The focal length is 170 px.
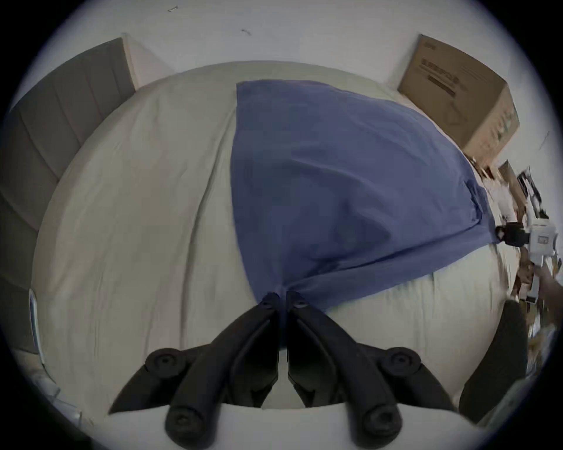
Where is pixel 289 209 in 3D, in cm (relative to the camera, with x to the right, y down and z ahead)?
(0.6, -1.4, 13.5)

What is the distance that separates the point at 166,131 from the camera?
179mm

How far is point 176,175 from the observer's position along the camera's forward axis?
0.142m

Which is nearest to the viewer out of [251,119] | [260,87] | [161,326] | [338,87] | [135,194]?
[161,326]

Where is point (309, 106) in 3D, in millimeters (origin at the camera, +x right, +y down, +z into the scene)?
(42, -179, 207)

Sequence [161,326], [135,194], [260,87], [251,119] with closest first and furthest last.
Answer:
[161,326]
[135,194]
[251,119]
[260,87]

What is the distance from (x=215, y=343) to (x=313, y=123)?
23.6cm

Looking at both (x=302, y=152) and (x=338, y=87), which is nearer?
(x=302, y=152)

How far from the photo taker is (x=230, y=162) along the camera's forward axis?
156 mm

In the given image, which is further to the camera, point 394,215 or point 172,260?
point 394,215

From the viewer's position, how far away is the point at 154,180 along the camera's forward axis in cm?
13.9

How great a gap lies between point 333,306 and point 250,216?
0.095 metres

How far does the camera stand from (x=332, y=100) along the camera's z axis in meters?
0.222

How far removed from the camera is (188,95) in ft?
0.797

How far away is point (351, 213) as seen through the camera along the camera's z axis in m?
0.131

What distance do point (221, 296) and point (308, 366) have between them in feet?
0.236

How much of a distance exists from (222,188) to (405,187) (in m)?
0.195

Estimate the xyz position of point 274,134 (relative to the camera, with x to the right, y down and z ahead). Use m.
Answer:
(-0.008, -0.106, 0.177)

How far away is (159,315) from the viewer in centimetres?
8.9

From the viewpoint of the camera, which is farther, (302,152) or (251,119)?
(251,119)

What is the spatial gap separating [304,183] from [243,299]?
10.7cm

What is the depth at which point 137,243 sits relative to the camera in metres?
0.109

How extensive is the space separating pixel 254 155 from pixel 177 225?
0.100 metres
